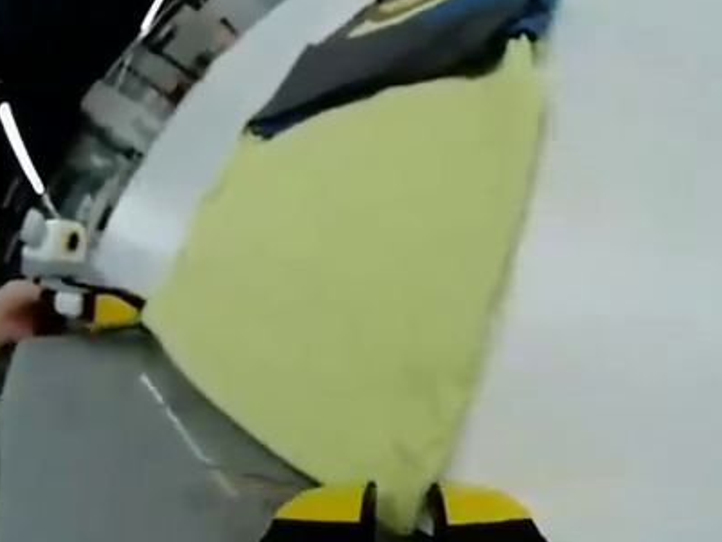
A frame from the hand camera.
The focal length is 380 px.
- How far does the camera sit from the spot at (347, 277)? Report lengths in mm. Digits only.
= 184
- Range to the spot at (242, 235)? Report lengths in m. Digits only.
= 0.284
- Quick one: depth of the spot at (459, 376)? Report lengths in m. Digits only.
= 0.124
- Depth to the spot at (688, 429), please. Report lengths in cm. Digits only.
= 6.8
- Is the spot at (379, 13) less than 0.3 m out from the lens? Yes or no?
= No
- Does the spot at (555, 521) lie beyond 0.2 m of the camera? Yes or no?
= No
